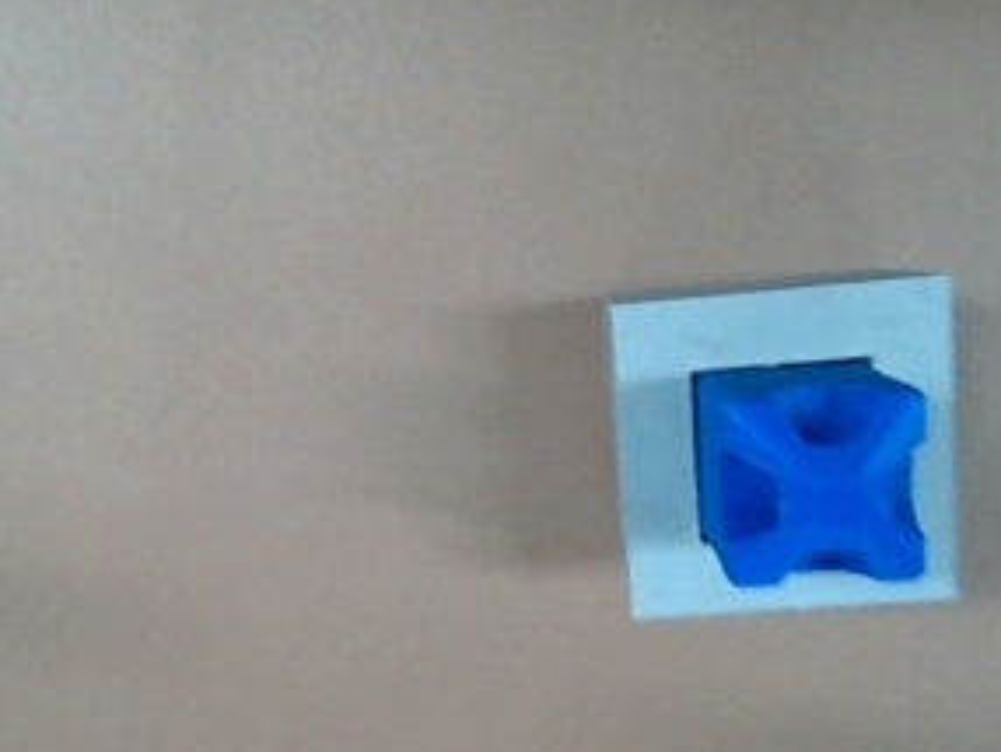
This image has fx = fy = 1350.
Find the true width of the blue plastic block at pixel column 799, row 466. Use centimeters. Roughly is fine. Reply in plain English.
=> A grasp on the blue plastic block at pixel column 799, row 466 requires a jaw opening of about 6 cm.
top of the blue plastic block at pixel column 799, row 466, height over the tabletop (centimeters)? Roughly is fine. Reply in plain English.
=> The top of the blue plastic block at pixel column 799, row 466 is 10 cm above the tabletop.
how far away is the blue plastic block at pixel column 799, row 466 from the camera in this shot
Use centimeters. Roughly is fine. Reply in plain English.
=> The blue plastic block at pixel column 799, row 466 appears at a camera distance of 36 cm.
